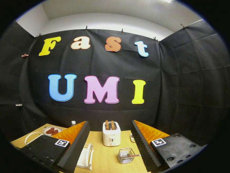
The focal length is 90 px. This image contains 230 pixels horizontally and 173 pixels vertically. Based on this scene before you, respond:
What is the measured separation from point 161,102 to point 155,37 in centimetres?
117.4

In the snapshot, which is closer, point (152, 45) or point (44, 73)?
point (44, 73)

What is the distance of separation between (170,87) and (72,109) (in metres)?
1.145

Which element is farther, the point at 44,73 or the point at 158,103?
the point at 158,103

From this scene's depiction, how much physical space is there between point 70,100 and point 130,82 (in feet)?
2.120

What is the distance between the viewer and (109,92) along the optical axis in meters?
0.842

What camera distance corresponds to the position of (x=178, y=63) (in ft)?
2.667

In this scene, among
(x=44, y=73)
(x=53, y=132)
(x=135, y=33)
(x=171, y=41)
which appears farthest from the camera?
(x=135, y=33)

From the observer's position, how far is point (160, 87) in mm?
1011

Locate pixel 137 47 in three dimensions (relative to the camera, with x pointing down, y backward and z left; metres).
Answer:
(-0.575, -0.971, -0.286)

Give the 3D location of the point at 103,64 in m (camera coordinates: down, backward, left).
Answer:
(-0.259, -0.854, 0.115)

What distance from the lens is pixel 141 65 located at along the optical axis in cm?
95.8

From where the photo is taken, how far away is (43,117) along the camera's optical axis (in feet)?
2.224

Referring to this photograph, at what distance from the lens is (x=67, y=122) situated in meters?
0.731

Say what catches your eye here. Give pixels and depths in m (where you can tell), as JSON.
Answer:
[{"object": "white dish rack", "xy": [90, 152]}, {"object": "bottle cap", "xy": [73, 122], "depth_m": 0.506}, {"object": "white curved handle", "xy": [31, 137]}, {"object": "white toaster", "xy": [111, 137], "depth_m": 0.451}, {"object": "bench", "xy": [107, 159]}, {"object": "small wire basket", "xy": [124, 154]}]

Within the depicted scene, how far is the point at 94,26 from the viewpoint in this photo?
3.014 feet

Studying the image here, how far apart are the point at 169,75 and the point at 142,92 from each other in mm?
448

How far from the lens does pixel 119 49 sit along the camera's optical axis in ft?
2.993
